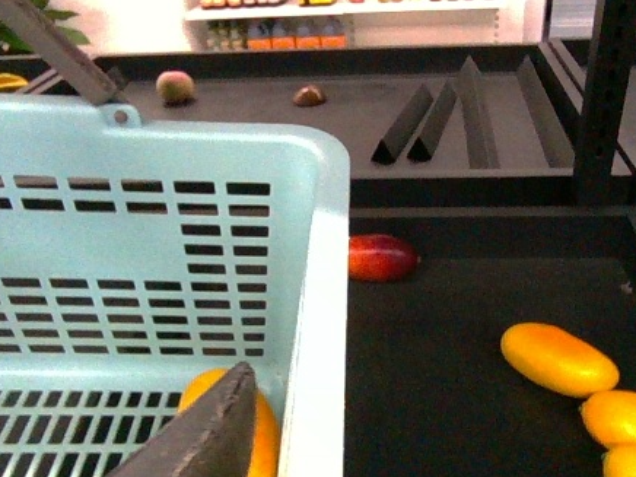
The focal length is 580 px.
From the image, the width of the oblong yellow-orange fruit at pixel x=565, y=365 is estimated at 6 centimetres.
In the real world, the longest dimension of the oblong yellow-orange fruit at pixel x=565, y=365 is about 12 centimetres.
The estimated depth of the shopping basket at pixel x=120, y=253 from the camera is 36 centimetres.
